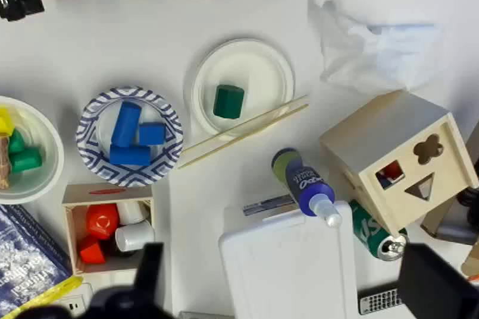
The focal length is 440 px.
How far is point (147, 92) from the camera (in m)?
0.60
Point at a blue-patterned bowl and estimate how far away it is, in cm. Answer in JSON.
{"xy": [122, 174], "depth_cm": 65.6}
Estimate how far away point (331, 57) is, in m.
0.65
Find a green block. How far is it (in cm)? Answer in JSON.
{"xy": [228, 99], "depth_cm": 63.1}
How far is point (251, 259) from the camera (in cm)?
67.2
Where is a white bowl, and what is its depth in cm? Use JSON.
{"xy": [33, 182], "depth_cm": 63.6}
